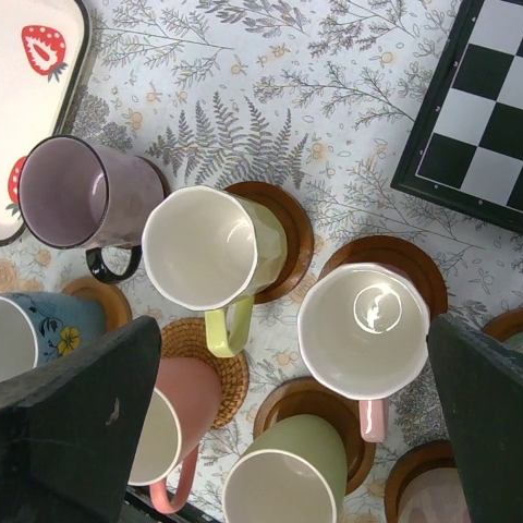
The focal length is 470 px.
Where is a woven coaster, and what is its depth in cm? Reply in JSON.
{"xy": [184, 332], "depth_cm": 44.5}
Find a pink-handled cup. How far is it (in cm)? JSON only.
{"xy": [364, 315], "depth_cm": 36.7}
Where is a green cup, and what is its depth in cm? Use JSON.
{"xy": [287, 476], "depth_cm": 35.8}
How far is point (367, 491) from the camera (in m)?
0.412
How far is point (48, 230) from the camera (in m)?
0.386
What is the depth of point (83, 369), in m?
0.097
